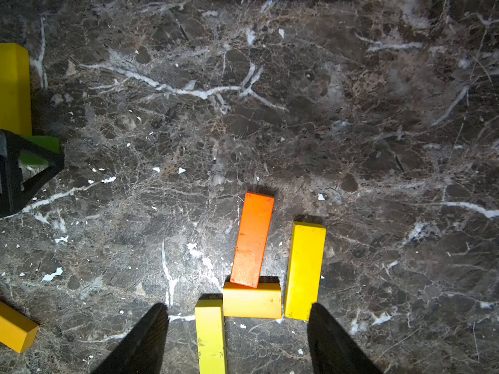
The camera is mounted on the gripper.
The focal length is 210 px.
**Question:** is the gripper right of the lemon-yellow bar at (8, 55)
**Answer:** Yes

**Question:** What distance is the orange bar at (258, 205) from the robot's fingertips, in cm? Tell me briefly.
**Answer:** About 12.1 centimeters straight-line.

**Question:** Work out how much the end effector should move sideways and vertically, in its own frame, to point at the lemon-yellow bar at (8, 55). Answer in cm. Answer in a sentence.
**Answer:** Shift 24.3 centimeters to the left and 10.9 centimeters up.

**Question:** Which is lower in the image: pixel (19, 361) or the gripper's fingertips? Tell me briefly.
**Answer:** Pixel (19, 361) is lower in the image.

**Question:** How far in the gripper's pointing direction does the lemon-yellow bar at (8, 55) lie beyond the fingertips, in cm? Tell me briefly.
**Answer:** Around 19.4 centimeters to go.

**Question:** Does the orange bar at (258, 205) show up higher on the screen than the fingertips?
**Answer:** Yes.

